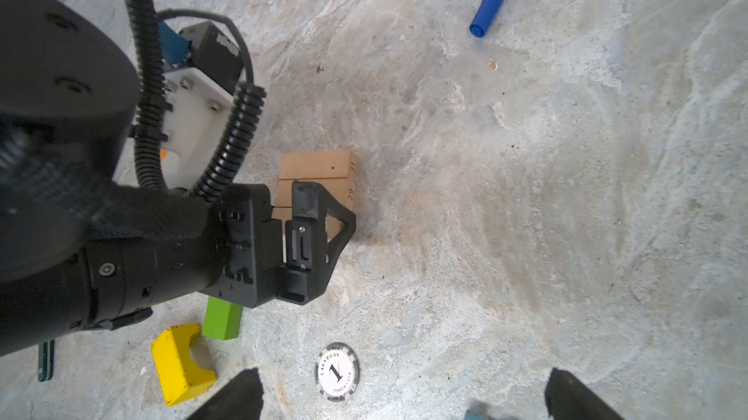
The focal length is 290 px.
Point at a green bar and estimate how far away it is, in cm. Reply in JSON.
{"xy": [221, 324], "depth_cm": 26.7}
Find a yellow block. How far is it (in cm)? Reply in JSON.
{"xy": [187, 380], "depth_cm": 25.4}
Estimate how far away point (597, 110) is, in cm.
21.2
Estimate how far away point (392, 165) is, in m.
0.258
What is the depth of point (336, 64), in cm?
30.2
